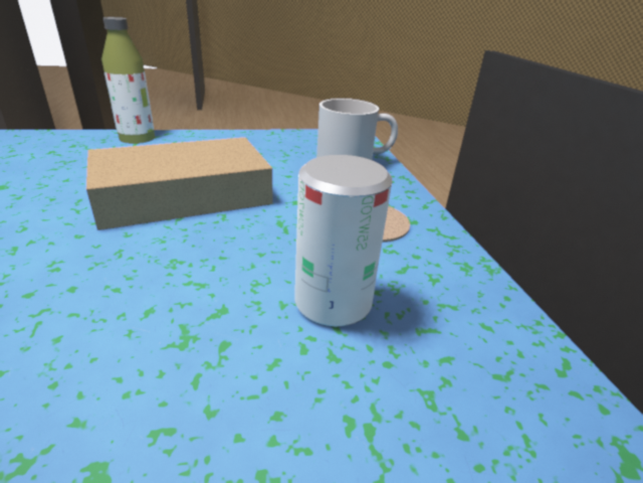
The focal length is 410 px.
Of the bottle at (127, 85) and the can at (340, 236), nearest the camera position is the can.
The 3D distance between the box at (175, 181) and the mug at (351, 128) comes to 24.8 cm.
The distance from the can at (340, 236) to the bottle at (127, 85) is 49.2 cm.
From the viewpoint of this photo, the box at (175, 181) is 43.0 cm away.
A straight line from the spot at pixel (89, 59) to the spot at pixel (140, 102) would be 187.7 cm long.
Ranking the mug at (351, 128) and the spot at pixel (285, 440) by depth, the farther comes out as the mug at (351, 128).
Along the camera's viewing axis, the spot at pixel (183, 164) is 46.1 cm out.
From the lens, the spot at pixel (256, 221) is about 45.8 cm away.
